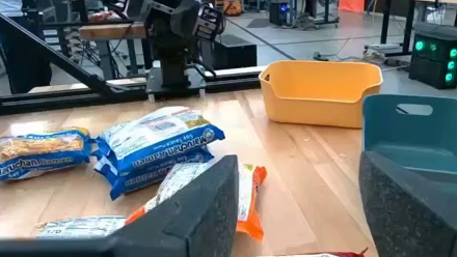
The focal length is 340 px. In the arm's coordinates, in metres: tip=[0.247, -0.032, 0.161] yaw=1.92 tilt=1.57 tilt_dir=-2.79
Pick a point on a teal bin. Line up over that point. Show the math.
Teal bin: pixel (434, 134)
Spot straight below the gripper: below the picture
Gap right in the picture ≈ 0.232 m
Gap up in the picture ≈ 0.342 m
Picture right, in the arm's axes = (cos(yaw), sin(yaw)) = (cos(1.92), sin(1.92)) = (-0.342, 0.940)
Picture up, in the arm's axes = (-sin(yaw), cos(yaw)) = (-0.940, -0.342)
Move = gap right × picture right + gap up × picture up = 0.232 × (-0.342, 0.940) + 0.342 × (-0.940, -0.342) = (-0.401, 0.101) m
Target = tip + move = (0.247, -0.032) + (-0.401, 0.101) = (-0.154, 0.069) m
Length of the move = √((-0.401)² + 0.101²) = 0.414 m
Lined up already (within 0.02 m)? 0.414 ≥ 0.02, so no
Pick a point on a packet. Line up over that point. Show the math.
Packet: pixel (21, 155)
Spot straight below the gripper: below the picture
Gap right in the picture ≈ -0.316 m
Gap up in the picture ≈ 0.280 m
Picture right, in the arm's axes = (cos(yaw), sin(yaw)) = (cos(1.92), sin(1.92)) = (-0.342, 0.940)
Picture up, in the arm's axes = (-sin(yaw), cos(yaw)) = (-0.940, -0.342)
Move = gap right × picture right + gap up × picture up = -0.316 × (-0.342, 0.940) + 0.280 × (-0.940, -0.342) = (-0.155, -0.393) m
Target = tip + move = (0.247, -0.032) + (-0.155, -0.393) = (0.092, -0.425) m
Length of the move = √((-0.155)² + (-0.393)²) = 0.422 m
Lined up already (within 0.02 m)? 0.422 ≥ 0.02, so no
